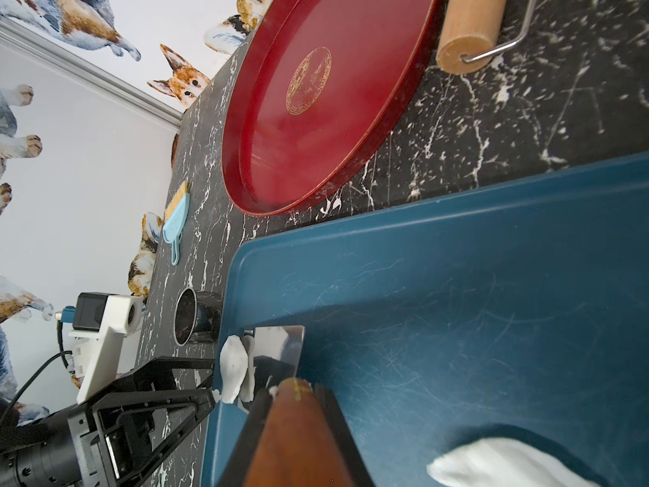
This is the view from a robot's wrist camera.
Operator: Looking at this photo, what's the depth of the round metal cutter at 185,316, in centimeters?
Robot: 35.5 cm
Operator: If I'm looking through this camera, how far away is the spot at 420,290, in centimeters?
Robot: 17.1 cm
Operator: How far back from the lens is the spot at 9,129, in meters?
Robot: 0.484 m
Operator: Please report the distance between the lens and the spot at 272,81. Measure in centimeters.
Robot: 38.0 cm
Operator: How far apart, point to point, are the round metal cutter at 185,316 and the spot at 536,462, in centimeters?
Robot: 36.4 cm
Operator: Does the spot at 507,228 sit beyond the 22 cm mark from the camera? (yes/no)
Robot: no
